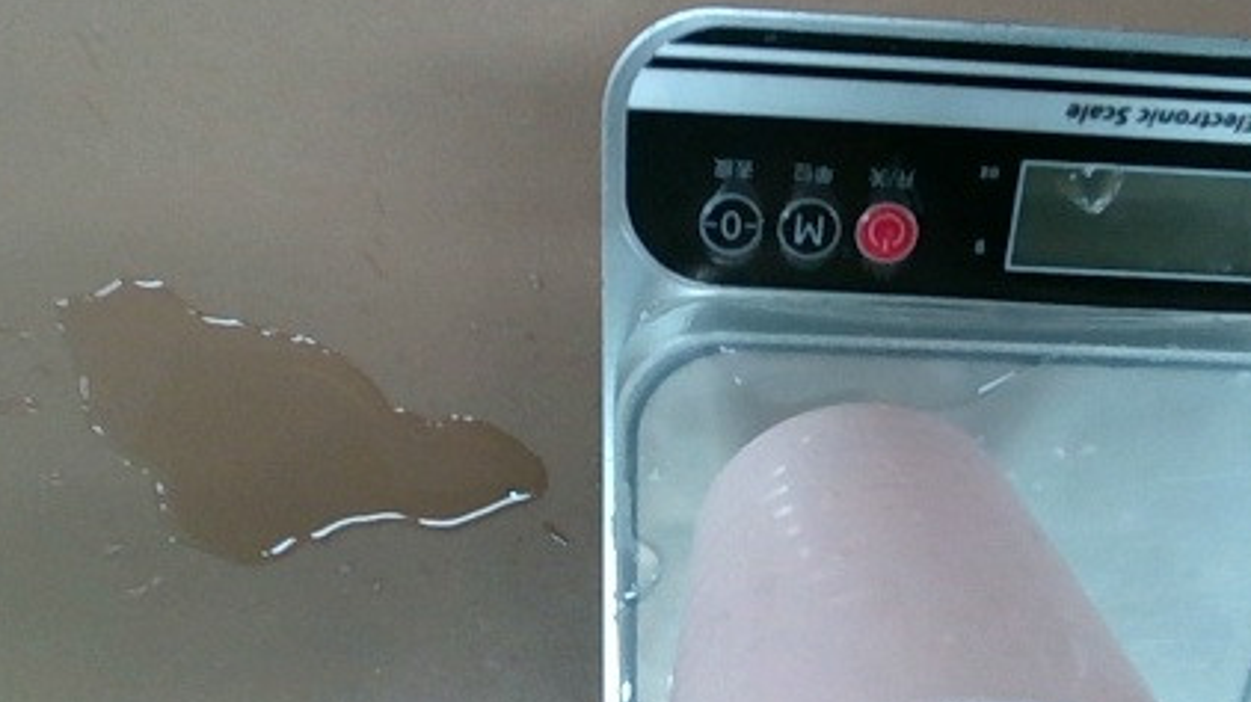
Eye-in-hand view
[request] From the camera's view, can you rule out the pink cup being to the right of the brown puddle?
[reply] no
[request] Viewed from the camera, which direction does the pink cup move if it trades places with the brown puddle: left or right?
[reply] left
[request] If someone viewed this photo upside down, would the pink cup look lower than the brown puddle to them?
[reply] no
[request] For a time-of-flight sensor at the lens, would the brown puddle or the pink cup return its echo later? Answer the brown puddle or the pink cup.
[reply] the brown puddle
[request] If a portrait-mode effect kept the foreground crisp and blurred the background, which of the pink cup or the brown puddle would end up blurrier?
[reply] the brown puddle
